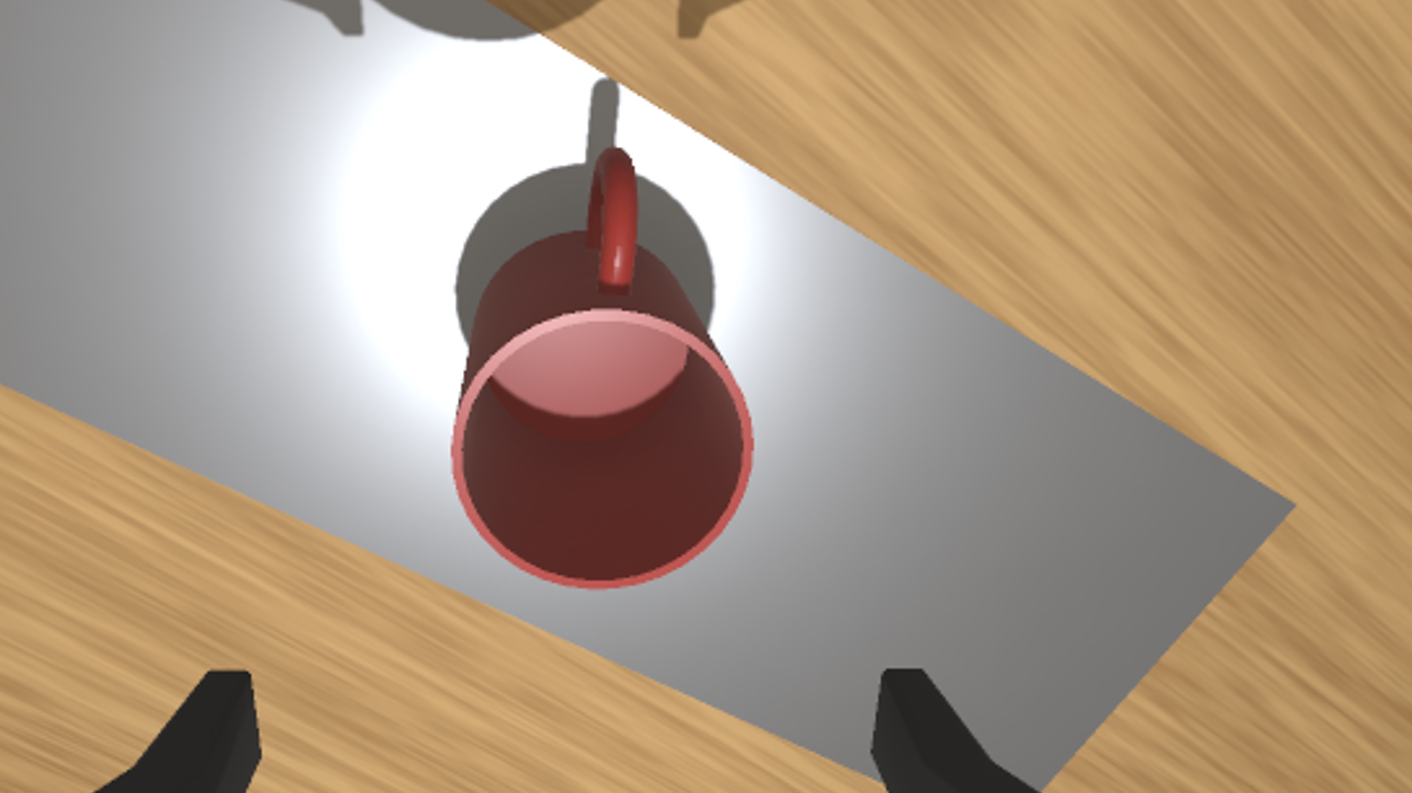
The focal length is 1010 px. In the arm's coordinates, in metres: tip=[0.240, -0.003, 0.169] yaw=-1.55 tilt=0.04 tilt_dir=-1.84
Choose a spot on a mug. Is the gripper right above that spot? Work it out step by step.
Mug: pixel (597, 408)
Where the gripper would land: (546, 321)
Gap right in the picture: about 0.022 m
Gap up in the picture: about -0.065 m
Picture right, in the arm's axes = (cos(yaw), sin(yaw)) = (cos(-1.55), sin(-1.55)) = (0.021, -1.000)
Picture up, in the arm's axes = (-sin(yaw), cos(yaw)) = (1.000, 0.021)
Move = gap right * picture right + gap up * picture up = 0.022 * (0.021, -1.000) + (-0.065) * (1.000, 0.021) = (-0.065, -0.023) m
Target = tip + move = (0.240, -0.003) + (-0.065, -0.023) = (0.175, -0.026) m
Distance to move = sqrt((-0.065)^2 + (-0.023)^2) = 0.069 m
Lined up (within 0.02 m)? 0.069 >= 0.02, so no
